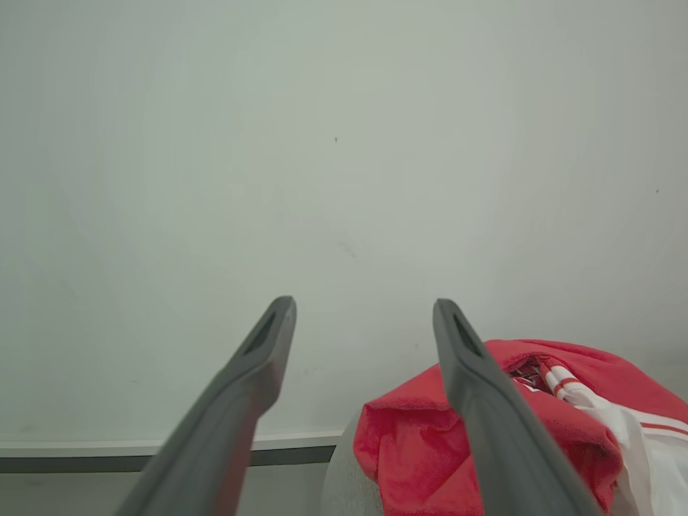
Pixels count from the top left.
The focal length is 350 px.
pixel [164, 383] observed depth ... 60 centimetres
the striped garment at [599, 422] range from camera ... 17 centimetres
